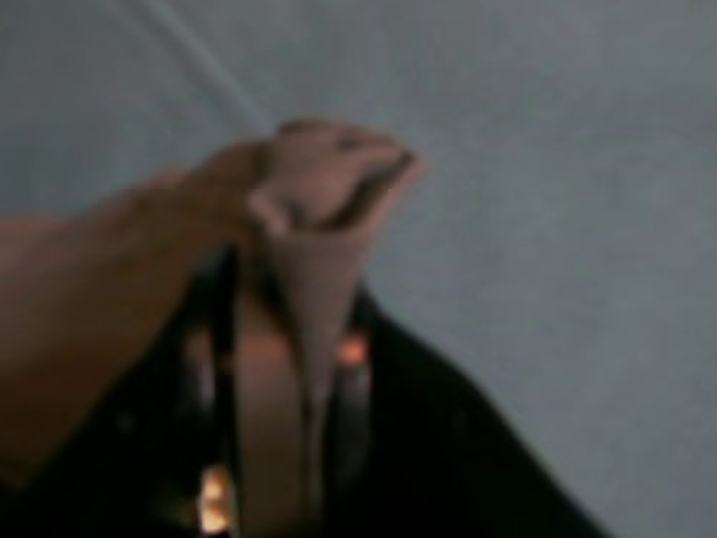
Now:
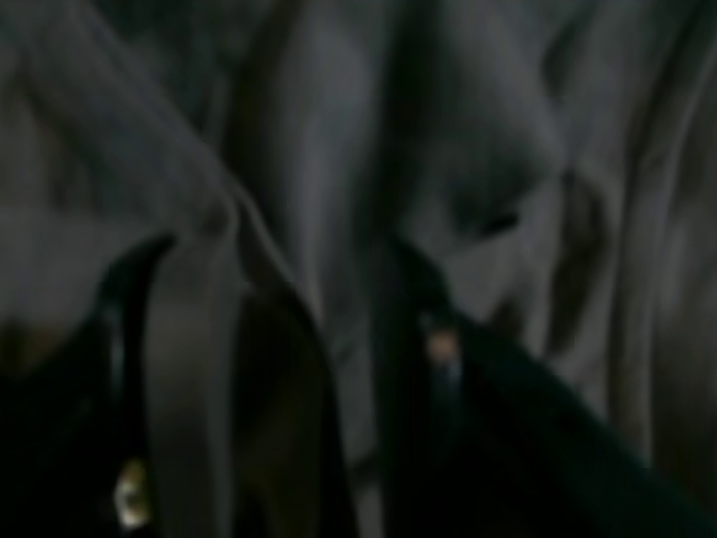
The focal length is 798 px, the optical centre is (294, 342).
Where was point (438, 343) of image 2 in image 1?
on the gripper
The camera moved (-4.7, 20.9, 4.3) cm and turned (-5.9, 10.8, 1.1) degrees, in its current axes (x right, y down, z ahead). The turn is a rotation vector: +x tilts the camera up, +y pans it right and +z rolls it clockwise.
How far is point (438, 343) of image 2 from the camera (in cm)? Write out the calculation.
Match in image 1: it moves with the camera, so can't triangulate
Estimated depth ≈ 8.5 cm
